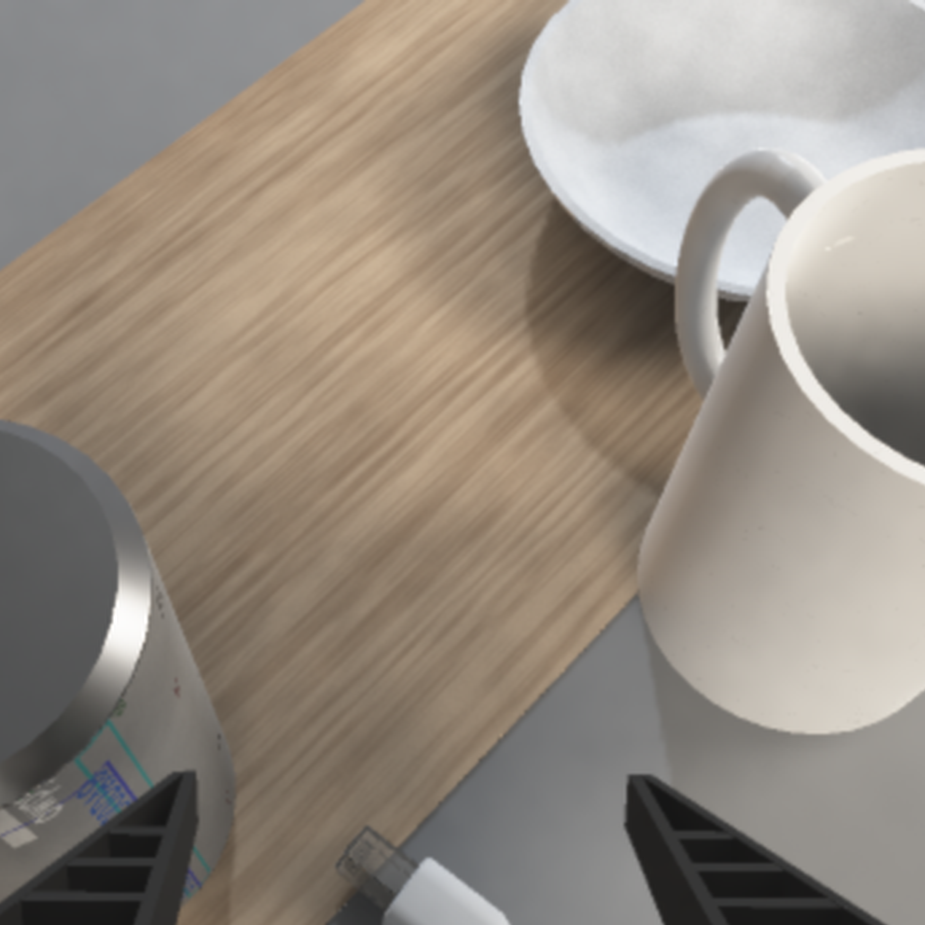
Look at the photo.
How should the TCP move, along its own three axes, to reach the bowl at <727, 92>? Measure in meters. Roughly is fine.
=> 0.11 metres to the right, 0.12 metres up and 0.24 metres forward from the fingertips.
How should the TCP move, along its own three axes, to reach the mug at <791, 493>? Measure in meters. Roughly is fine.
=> 0.07 metres to the right, 0.03 metres up and 0.05 metres forward from the fingertips.
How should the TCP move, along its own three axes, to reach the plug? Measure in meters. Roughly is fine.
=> 0.01 metres to the right, 0.06 metres down and 0.07 metres forward from the fingertips.
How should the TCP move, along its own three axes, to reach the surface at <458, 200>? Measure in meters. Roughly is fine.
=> 0.02 metres to the right, 0.08 metres up and 0.22 metres forward from the fingertips.
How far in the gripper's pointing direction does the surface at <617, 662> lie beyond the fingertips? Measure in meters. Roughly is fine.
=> Approximately 0.12 metres.
